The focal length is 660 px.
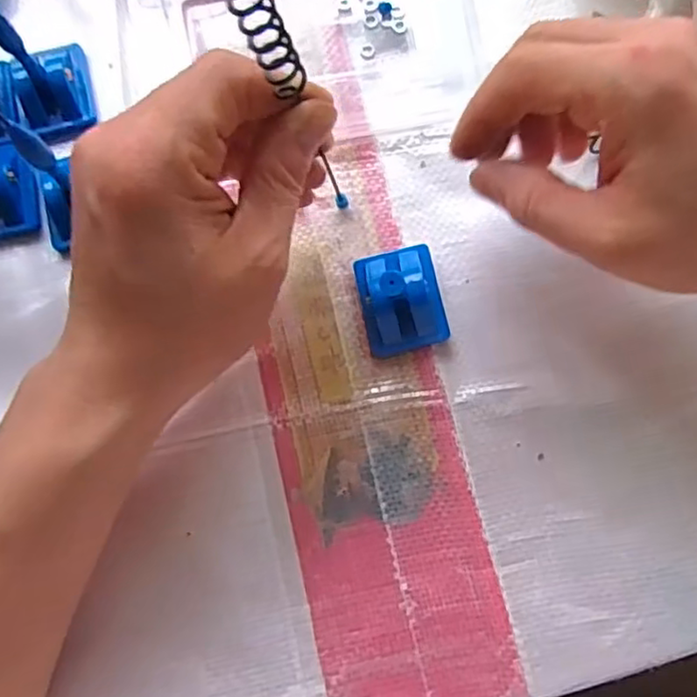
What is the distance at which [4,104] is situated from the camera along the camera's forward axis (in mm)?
313

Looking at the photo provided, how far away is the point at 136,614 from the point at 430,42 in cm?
28.0

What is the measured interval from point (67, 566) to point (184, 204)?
13.0cm

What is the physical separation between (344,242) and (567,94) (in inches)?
5.00

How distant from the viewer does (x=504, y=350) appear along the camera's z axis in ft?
0.92

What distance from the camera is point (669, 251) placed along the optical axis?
0.20 m

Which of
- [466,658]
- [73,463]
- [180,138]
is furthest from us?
[466,658]

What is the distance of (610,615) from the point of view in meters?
0.25

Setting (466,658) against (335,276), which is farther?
(335,276)

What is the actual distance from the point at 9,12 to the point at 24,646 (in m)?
0.30

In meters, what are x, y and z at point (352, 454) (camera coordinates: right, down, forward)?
(0.003, 0.044, 0.276)

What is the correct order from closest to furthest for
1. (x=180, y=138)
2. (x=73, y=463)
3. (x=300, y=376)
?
1. (x=180, y=138)
2. (x=73, y=463)
3. (x=300, y=376)

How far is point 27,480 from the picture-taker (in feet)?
0.71

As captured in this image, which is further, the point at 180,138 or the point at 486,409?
the point at 486,409

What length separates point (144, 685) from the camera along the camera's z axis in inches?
10.32

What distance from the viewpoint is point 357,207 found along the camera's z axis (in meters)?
0.30

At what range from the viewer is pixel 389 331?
275 millimetres

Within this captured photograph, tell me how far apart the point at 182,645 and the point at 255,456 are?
2.95 inches

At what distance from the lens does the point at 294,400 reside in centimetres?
28.4

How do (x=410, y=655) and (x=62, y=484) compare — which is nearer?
(x=62, y=484)

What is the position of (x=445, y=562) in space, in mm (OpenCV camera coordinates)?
(39, 84, 262)

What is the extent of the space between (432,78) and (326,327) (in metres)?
0.13

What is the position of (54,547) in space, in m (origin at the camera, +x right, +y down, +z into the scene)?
(-0.094, 0.064, 0.225)
